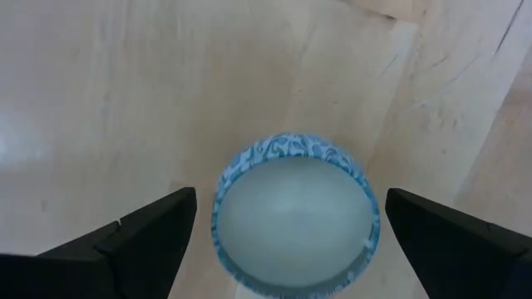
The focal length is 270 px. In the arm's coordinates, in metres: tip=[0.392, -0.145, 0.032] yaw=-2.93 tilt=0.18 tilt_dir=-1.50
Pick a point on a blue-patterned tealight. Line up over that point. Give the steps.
Blue-patterned tealight: pixel (293, 213)
Spot straight below the gripper: (293, 198)
Offset right in the picture ≈ -0.002 m
Offset up in the picture ≈ -0.001 m
Picture right, in the arm's axes = (cos(yaw), sin(yaw)) = (cos(-2.93), sin(-2.93)) = (-0.978, -0.210)
Picture up, in the arm's axes = (-sin(yaw), cos(yaw)) = (0.210, -0.978)
Move = offset right * picture right + offset up * picture up = -0.002 * (-0.978, -0.210) + (-0.001) * (0.210, -0.978) = (0.002, 0.001) m
Goal = tip + move = (0.392, -0.145) + (0.002, 0.001) = (0.394, -0.144) m
Distance to move = sqrt(0.002^2 + 0.001^2) = 0.002 m
Lined up to begin with (within 0.02 m)? 0.002 < 0.02, so yes
